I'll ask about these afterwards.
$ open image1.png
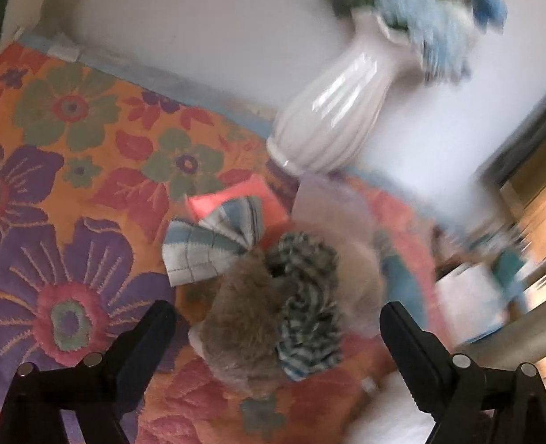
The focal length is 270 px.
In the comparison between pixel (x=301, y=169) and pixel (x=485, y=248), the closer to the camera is pixel (x=301, y=169).
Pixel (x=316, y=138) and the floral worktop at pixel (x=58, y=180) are 20.5 cm apart.
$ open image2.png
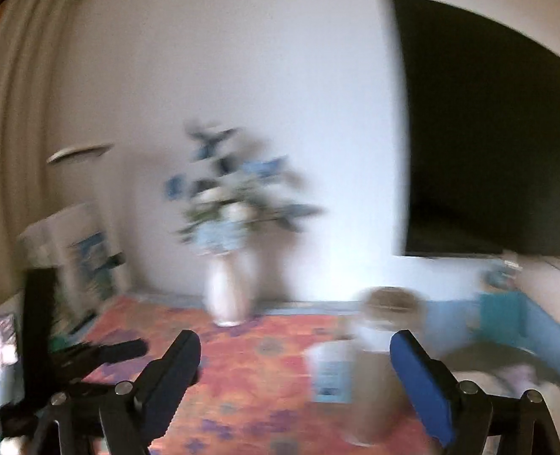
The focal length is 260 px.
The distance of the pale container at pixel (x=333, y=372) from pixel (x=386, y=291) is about 17.1 cm.
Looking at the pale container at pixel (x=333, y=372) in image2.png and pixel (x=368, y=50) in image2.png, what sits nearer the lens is the pale container at pixel (x=333, y=372) in image2.png.
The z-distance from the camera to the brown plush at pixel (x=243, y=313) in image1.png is 10.8 cm.
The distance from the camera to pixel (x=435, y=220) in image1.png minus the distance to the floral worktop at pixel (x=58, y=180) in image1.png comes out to 38.3 cm.
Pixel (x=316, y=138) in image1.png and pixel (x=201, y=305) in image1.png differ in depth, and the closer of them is pixel (x=201, y=305) in image1.png.
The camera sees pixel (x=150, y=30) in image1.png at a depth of 23.7 cm.
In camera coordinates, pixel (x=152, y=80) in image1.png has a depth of 23.8 cm.
